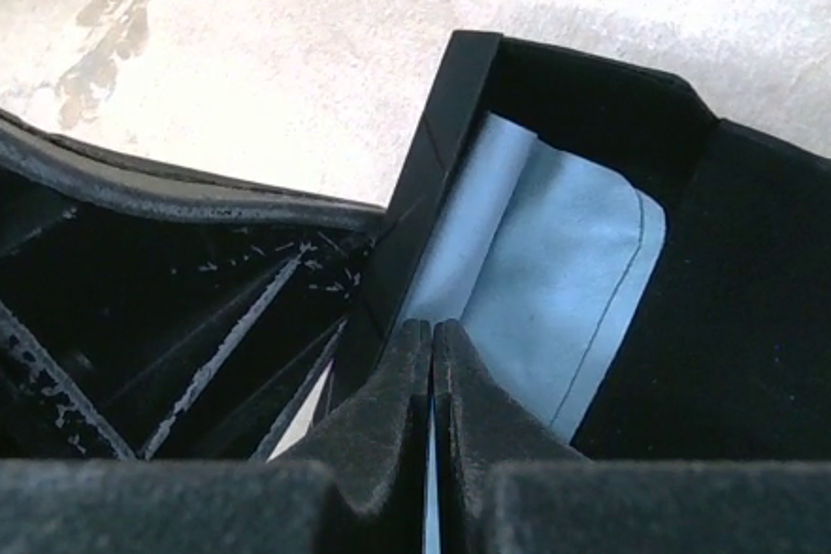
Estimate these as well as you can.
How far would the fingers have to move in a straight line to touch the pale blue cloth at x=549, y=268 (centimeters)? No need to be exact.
3 centimetres

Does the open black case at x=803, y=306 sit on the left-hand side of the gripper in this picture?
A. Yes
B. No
B

